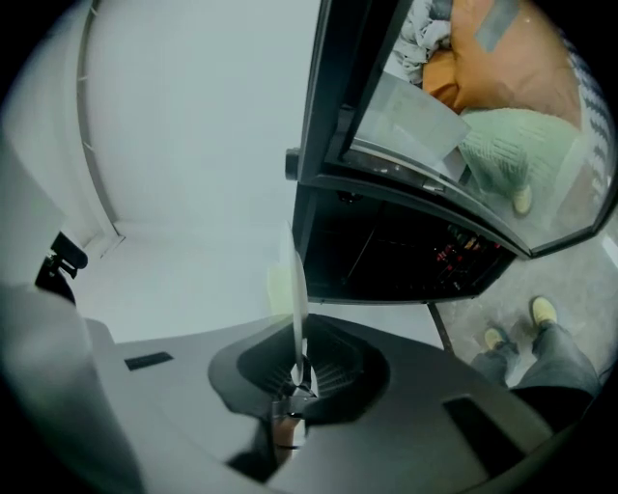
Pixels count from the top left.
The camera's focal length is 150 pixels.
Query: Measure how much further back the spot at pixel (260, 232) is relative to the spot at pixel (223, 322). Answer in centimetres.
Result: 26.2
Query: Measure how much further back the spot at pixel (186, 178) is relative to the spot at pixel (284, 121). Answer in centimetres.
Result: 13.8
Query: Distance of the spot at pixel (196, 294) from the lens in centimetres?
Result: 67.9
